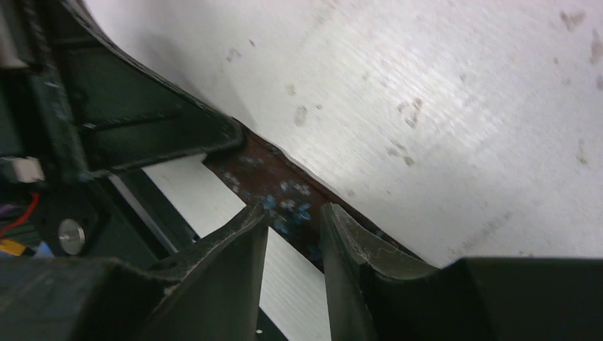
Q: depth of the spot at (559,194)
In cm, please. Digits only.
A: 13.3
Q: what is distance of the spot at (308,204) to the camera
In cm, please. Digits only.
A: 17.7
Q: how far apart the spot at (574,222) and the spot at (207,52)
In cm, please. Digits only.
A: 21.7
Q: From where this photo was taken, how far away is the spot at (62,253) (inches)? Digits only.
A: 10.2
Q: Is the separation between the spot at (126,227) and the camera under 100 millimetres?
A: No.
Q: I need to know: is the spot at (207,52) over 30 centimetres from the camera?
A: No.
